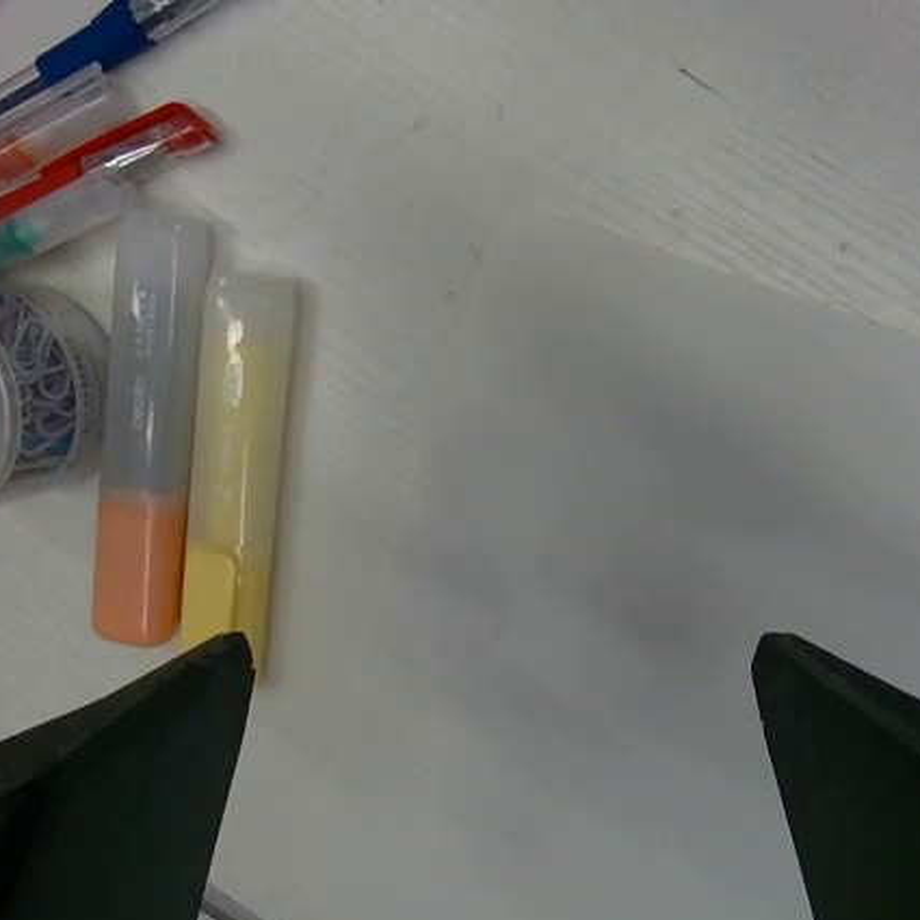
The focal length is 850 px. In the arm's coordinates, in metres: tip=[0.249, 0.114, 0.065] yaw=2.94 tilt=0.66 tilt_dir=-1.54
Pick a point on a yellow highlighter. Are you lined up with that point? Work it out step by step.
Yellow highlighter: pixel (241, 468)
Where the gripper would land if lowered straight down: (554, 554)
Offset right in the picture ≈ -0.082 m
Offset up in the picture ≈ 0.023 m
Picture right, in the arm's axes = (cos(yaw), sin(yaw)) = (cos(2.94), sin(2.94)) = (-0.980, 0.200)
Picture up, in the arm's axes = (-sin(yaw), cos(yaw)) = (-0.200, -0.980)
Move = offset right × picture right + offset up × picture up = -0.082 × (-0.980, 0.200) + 0.023 × (-0.200, -0.980) = (0.076, -0.039) m
Goal = tip + move = (0.249, 0.114) + (0.076, -0.039) = (0.325, 0.075) m
Distance to move = √(0.076² + (-0.039)²) = 0.085 m
Lined up (within 0.02 m)? 0.085 ≥ 0.02, so no
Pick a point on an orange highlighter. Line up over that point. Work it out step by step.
Orange highlighter: pixel (150, 434)
Where the gripper would land if lowered straight down: (554, 554)
Offset right in the picture ≈ -0.108 m
Offset up in the picture ≈ 0.032 m
Picture right, in the arm's axes = (cos(yaw), sin(yaw)) = (cos(2.94), sin(2.94)) = (-0.980, 0.200)
Picture up, in the arm's axes = (-sin(yaw), cos(yaw)) = (-0.200, -0.980)
Move = offset right × picture right + offset up × picture up = -0.108 × (-0.980, 0.200) + 0.032 × (-0.200, -0.980) = (0.099, -0.053) m
Goal = tip + move = (0.249, 0.114) + (0.099, -0.053) = (0.348, 0.061) m
Distance to move = √(0.099² + (-0.053)²) = 0.112 m
Lined up before the move (within 0.02 m)? 0.112 ≥ 0.02, so no
